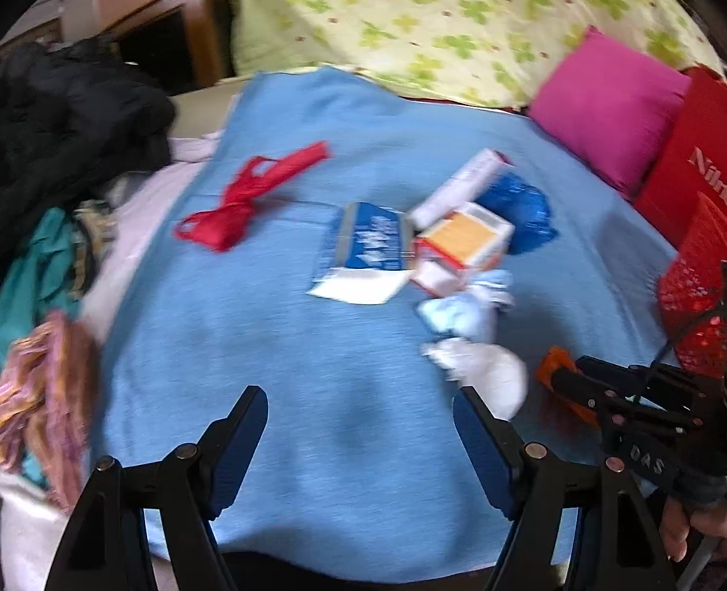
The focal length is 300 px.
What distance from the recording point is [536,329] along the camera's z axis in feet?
0.72

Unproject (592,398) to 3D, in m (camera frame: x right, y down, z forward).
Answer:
(0.132, 0.056, 0.129)

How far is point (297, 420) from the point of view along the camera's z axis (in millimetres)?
188

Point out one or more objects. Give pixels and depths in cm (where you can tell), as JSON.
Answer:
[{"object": "red bag", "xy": [702, 172]}, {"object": "green-patterned quilt", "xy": [433, 29]}, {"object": "pink cushion", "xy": [608, 103]}, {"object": "red mesh basket", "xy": [697, 289]}, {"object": "paper ball", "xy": [490, 372], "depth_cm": 16.1}]

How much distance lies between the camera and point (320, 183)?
348 mm

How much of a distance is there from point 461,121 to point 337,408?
56.6 cm

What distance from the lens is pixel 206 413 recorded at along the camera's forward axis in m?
0.19

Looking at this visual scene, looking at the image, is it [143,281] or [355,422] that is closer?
[355,422]

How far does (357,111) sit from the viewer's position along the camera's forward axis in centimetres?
49.1

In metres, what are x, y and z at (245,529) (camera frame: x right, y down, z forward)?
(-0.081, 0.159, 0.149)

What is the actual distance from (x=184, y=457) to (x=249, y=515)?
5.45 inches

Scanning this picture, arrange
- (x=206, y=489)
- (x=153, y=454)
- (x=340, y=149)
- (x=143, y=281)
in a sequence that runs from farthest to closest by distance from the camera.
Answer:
(x=340, y=149), (x=143, y=281), (x=153, y=454), (x=206, y=489)

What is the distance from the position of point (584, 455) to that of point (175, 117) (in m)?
0.83

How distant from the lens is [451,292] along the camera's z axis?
0.733 feet

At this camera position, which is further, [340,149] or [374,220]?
[340,149]

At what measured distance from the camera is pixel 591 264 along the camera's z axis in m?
0.26

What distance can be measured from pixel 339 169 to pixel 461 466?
1.159ft

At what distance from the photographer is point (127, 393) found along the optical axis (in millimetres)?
191
